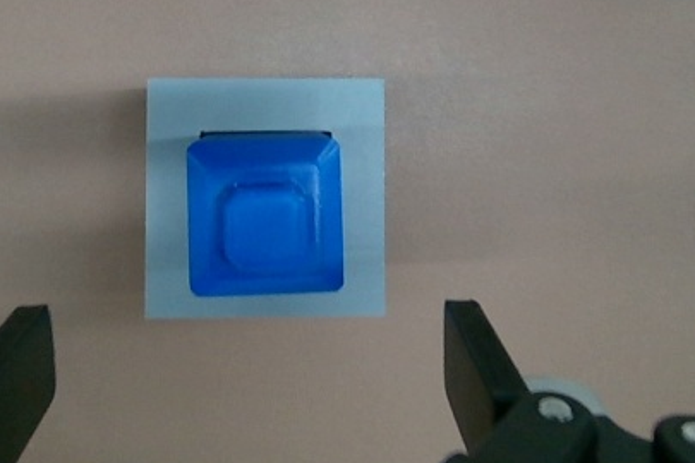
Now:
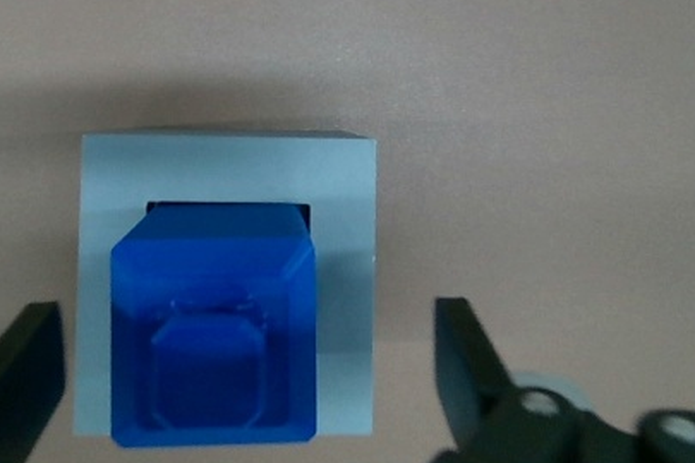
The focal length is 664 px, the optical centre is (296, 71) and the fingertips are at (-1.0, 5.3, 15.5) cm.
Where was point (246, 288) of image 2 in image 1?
[289, 172]
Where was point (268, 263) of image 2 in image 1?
[306, 156]
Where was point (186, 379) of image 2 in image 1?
[248, 236]
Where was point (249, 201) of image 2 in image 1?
[283, 129]
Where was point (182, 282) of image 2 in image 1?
[241, 169]
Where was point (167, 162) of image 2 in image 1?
[216, 99]
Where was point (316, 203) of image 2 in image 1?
[336, 131]
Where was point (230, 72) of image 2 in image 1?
[259, 36]
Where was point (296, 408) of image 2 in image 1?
[327, 262]
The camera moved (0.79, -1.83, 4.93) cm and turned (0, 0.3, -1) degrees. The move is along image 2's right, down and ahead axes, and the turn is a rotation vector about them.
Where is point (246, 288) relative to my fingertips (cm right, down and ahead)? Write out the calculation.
Match in image 1: (289, 172)
Lens distortion: small
With the camera's turn undone = (289, 172) rotated by (0, -0.3, 1) degrees = (284, 172)
Disparity in y = 172 - 288 = -116 px
Pixels from centre = 172 - 71 = 101 px
Depth = (focal length * move down - pixels from centre * move ahead) / disparity = (664 * (-1.83) - 101 * 4.93) / (-116) = (-1215.12 - 497.93) / (-116) = -1713.05 / (-116) = 14.8 cm
Right of the camera = (x - centre x) * depth / focal length = (246 - 296) * 14.8 / 664 = -1.1 cm
Down from the camera = (y - centre y) * depth / focal length = (288 - 71) * 14.8 / 664 = 4.8 cm
Offset = (right, down, depth) - fingertips = (-1.1, 4.8, 14.8) - (-1.0, 5.3, 15.5) = (-0.1, -0.5, -0.7) cm
Would the fingertips close on that exact spot? yes
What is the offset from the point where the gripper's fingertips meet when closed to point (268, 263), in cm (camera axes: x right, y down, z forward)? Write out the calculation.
Match in image 1: (306, 156)
Lens distortion: small
With the camera's turn undone = (306, 156) rotated by (0, -0.3, 1) degrees = (301, 156)
Disparity in y = 156 - 263 = -107 px
Pixels from centre = 156 - 71 = 85 px
Depth = (focal length * move down - pixels from centre * move ahead) / disparity = (664 * (-1.83) - 85 * 4.93) / (-107) = (-1215.12 - 419.05) / (-107) = -1634.17 / (-107) = 15.3 cm
Right of the camera = (x - centre x) * depth / focal length = (268 - 296) * 15.3 / 664 = -0.6 cm
Down from the camera = (y - centre y) * depth / focal length = (263 - 71) * 15.3 / 664 = 4.4 cm
Offset = (right, down, depth) - fingertips = (-0.6, 4.4, 15.3) - (-1.0, 5.3, 15.5) = (0.4, -0.9, -0.2) cm
Would the fingertips close on that exact spot? yes
